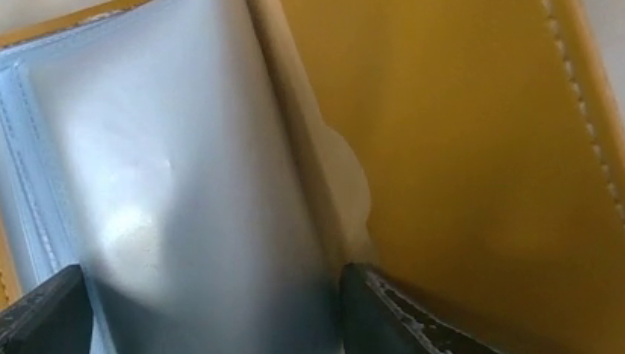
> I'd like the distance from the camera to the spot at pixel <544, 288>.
4.2 inches.
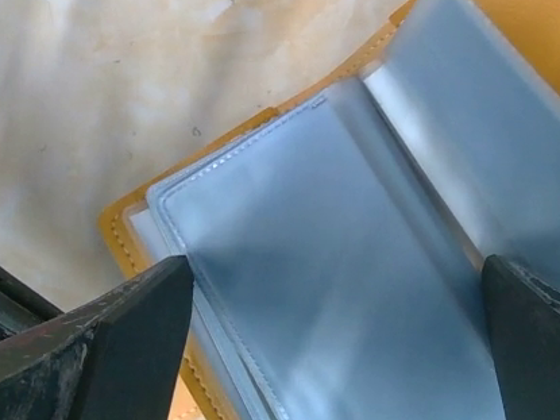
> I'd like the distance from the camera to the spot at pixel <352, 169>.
5.6 inches.
